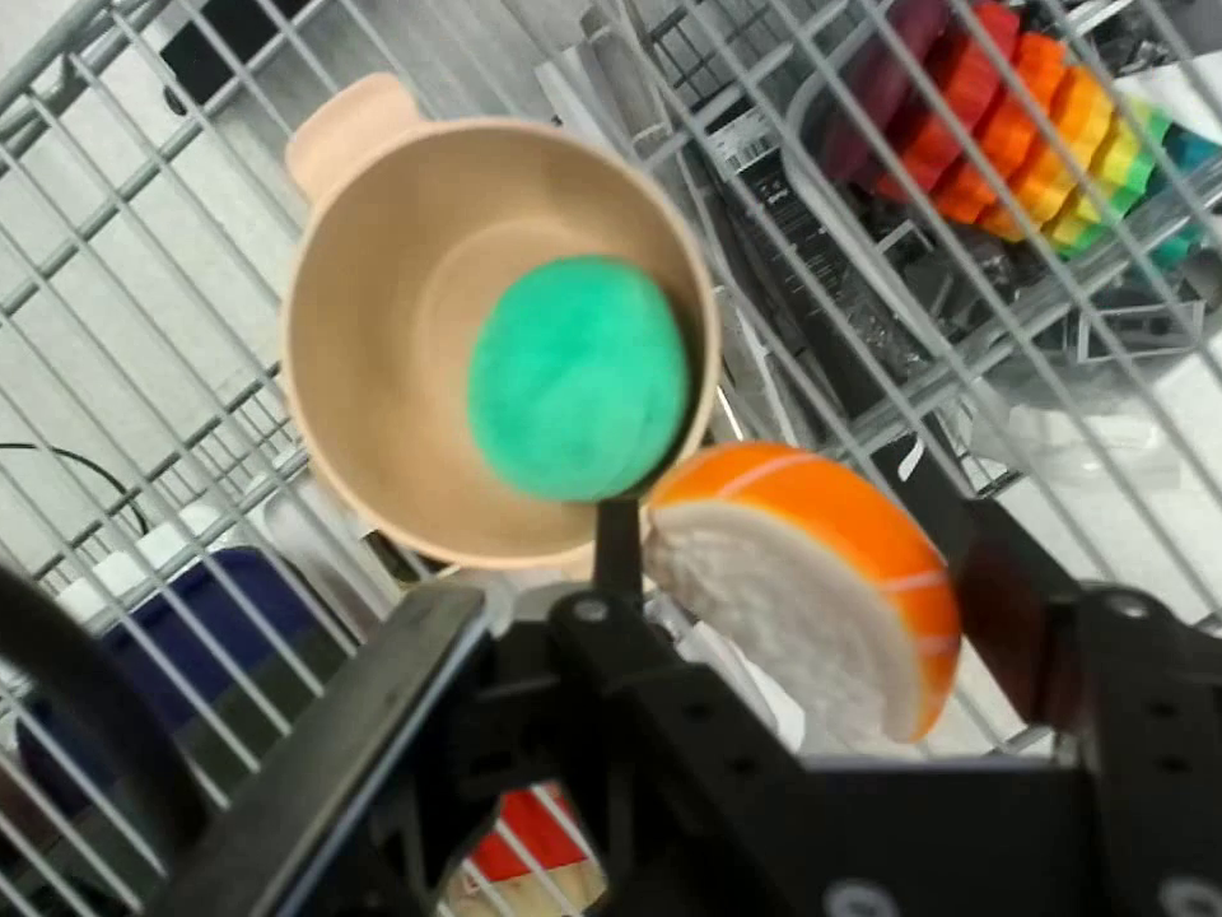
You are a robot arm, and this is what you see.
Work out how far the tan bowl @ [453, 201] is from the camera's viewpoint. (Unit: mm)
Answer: 265 mm
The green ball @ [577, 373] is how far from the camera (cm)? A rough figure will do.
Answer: 26 cm
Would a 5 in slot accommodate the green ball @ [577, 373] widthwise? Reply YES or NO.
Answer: YES
